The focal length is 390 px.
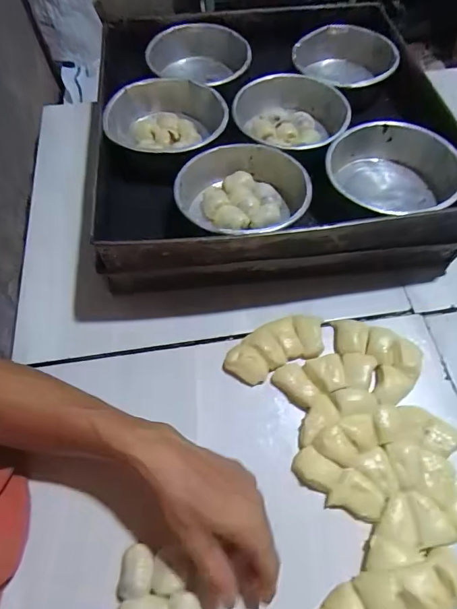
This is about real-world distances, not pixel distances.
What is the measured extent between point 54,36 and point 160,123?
60.16 inches

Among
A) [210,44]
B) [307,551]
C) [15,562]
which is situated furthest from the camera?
[210,44]

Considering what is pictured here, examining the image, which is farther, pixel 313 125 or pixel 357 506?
pixel 313 125

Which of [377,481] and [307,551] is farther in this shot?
[307,551]

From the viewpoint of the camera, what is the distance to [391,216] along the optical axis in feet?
1.388

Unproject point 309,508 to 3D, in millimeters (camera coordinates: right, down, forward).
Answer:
(101, 254, 488)

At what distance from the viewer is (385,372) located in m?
0.441

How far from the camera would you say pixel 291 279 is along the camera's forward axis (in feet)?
1.687

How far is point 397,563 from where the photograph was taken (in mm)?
347

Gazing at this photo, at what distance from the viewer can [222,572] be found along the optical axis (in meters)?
0.316

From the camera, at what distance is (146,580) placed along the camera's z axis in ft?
1.138

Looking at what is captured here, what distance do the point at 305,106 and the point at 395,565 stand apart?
1.845 feet

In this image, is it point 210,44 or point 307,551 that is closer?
point 307,551

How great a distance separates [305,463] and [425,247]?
0.294m

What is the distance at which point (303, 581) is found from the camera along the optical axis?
0.463m

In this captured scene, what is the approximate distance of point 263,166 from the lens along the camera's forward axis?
1.669 feet

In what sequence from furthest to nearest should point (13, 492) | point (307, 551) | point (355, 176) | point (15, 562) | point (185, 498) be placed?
point (355, 176) → point (307, 551) → point (13, 492) → point (15, 562) → point (185, 498)

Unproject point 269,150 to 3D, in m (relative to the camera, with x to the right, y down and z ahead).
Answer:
(0.053, -0.196, 0.499)

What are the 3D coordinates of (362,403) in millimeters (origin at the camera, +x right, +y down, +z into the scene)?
(144, 106, 422)

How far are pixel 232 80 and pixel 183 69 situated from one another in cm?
13.8

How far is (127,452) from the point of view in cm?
31.4

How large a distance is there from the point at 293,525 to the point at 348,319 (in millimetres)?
266

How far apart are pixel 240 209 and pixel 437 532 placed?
1.271ft
